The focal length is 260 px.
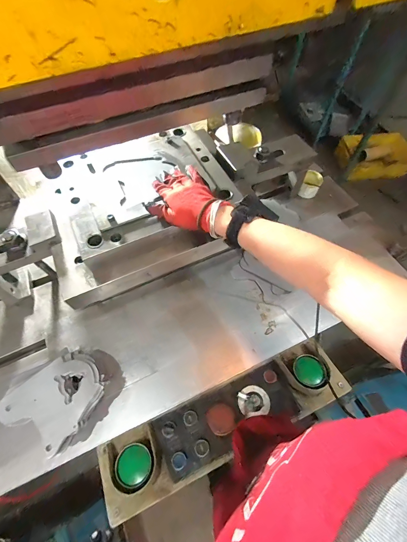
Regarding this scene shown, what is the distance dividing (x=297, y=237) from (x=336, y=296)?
9.2cm

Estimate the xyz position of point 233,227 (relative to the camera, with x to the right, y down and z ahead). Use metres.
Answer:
(0.046, -0.066, 0.403)

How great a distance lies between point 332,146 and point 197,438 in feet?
7.262

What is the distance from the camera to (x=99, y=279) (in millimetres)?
486

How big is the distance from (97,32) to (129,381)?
0.538m

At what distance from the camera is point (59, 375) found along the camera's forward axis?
461 millimetres

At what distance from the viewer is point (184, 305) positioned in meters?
0.611

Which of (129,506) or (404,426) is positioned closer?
(404,426)

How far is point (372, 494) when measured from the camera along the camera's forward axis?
0.182 metres

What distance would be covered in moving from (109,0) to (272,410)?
639 mm

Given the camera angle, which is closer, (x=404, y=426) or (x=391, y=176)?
(x=404, y=426)

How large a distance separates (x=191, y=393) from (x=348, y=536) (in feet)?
1.310

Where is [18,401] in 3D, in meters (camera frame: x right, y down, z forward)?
(-0.310, 0.218, 0.444)

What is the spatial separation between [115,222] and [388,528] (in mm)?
488

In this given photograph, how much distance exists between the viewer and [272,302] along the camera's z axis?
1.998ft

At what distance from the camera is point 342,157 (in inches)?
80.90

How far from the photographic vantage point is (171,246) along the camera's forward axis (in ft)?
1.686

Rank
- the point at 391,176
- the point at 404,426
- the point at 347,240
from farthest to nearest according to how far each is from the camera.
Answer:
the point at 391,176 > the point at 347,240 > the point at 404,426

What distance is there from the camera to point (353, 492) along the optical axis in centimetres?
18.5

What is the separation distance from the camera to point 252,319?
600 mm

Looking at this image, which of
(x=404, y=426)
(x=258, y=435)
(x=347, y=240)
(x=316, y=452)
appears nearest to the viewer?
(x=404, y=426)

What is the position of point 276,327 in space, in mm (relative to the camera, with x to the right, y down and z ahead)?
(162, 125, 588)

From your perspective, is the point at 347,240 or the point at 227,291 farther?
the point at 347,240
